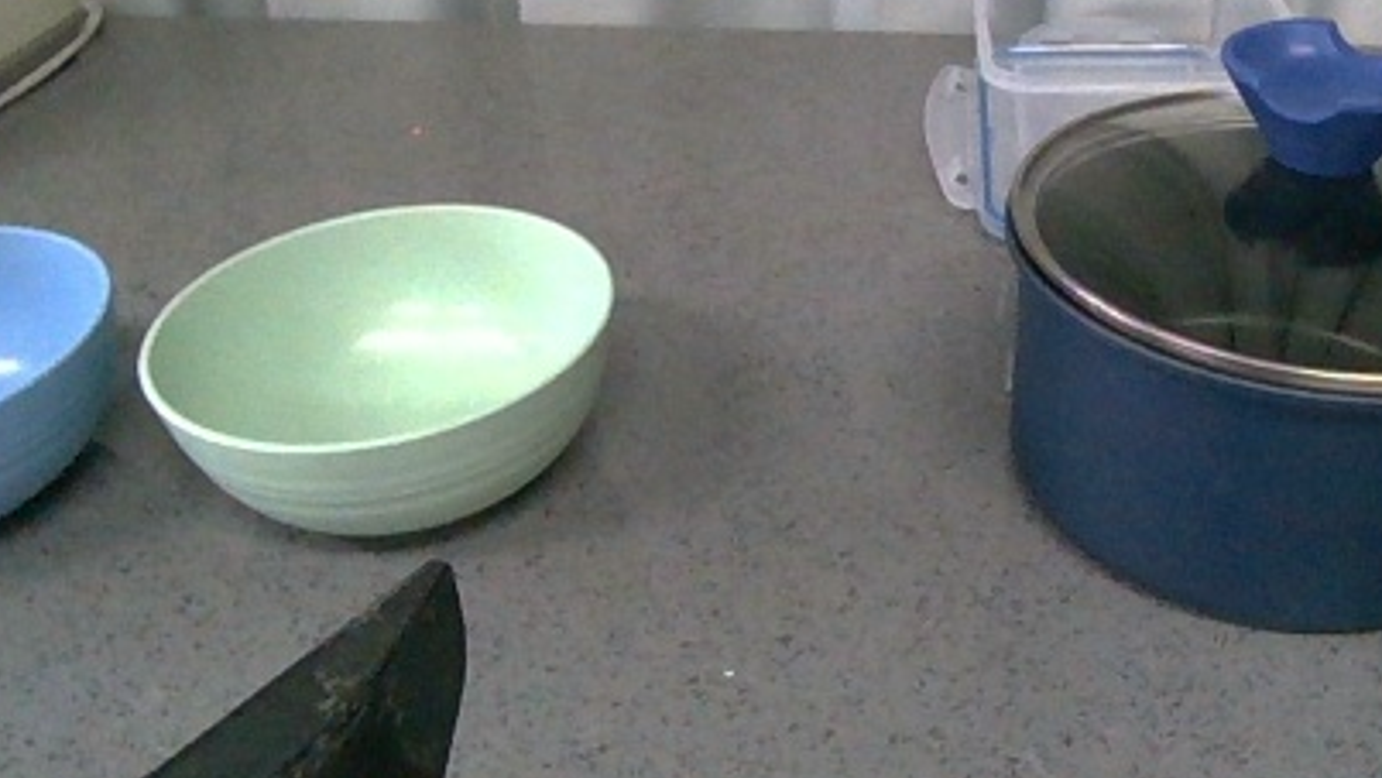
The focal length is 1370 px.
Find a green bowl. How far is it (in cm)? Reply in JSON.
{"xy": [382, 361], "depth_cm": 45.9}
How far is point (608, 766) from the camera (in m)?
0.334
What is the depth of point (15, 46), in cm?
69.4
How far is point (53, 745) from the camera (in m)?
0.338
